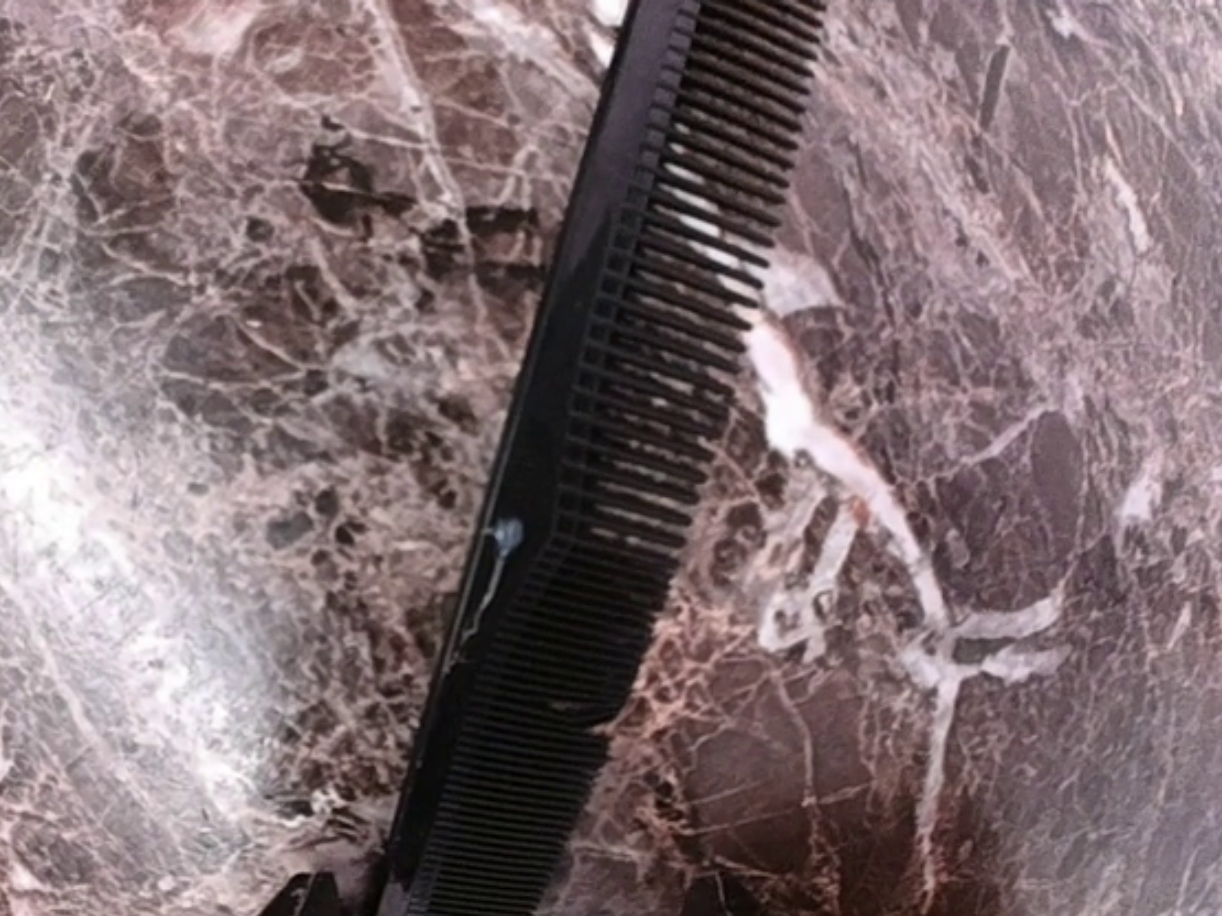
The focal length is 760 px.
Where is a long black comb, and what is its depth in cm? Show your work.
Location: (622, 406)
Edges: (488, 497), (678, 552)
Size in pixels = √((678 - 488)² + (552 - 497)²) = 198 px
Real size ≈ 2.4 cm
Distance from the camera = focal length × real size / size in pixels = 760 × 2.4 / 198 = 9.2 cm
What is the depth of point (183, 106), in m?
0.074
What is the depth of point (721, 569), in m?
0.090
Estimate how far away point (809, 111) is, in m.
0.079
